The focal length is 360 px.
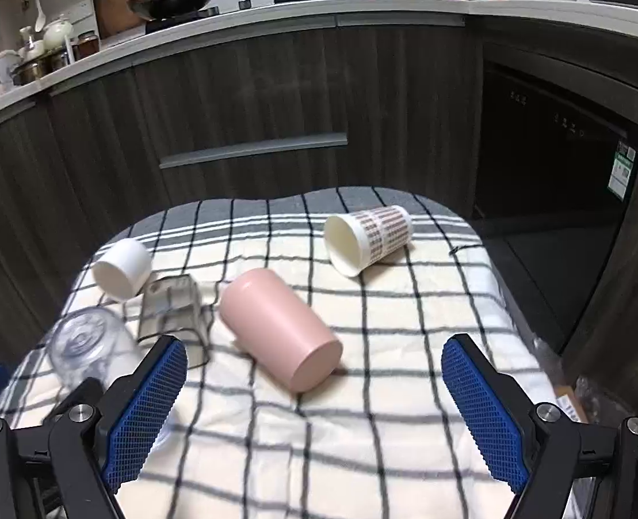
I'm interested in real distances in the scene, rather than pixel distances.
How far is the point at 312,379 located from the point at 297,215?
0.987ft

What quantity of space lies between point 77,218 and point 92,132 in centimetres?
33.5

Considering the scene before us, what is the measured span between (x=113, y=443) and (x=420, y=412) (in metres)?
0.26

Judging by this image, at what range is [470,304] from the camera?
35.9 centimetres

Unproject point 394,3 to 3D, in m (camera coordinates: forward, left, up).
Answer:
(0.720, -0.198, 0.649)

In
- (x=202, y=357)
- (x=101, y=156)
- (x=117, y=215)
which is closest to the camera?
(x=202, y=357)

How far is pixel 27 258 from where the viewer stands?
2.657ft

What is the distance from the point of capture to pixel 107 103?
0.87m

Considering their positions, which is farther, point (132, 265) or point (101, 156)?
point (101, 156)

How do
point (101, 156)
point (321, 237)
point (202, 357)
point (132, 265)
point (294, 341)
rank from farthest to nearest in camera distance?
point (101, 156), point (321, 237), point (132, 265), point (202, 357), point (294, 341)

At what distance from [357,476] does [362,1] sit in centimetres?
95.3

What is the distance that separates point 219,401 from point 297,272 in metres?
0.19

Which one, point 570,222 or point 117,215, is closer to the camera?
point 570,222

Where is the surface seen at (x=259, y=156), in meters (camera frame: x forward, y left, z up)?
(1.006, 0.175, 0.303)

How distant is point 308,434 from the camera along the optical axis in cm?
26.2

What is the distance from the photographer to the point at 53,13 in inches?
39.68

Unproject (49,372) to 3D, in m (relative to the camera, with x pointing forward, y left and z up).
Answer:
(0.318, 0.320, -0.141)

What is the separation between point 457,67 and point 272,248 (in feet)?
2.54

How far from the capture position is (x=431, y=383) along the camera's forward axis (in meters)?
0.29

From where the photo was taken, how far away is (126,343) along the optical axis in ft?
0.70

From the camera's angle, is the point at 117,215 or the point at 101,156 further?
the point at 117,215

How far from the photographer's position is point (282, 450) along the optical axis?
0.25 metres

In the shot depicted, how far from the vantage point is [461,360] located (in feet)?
0.33
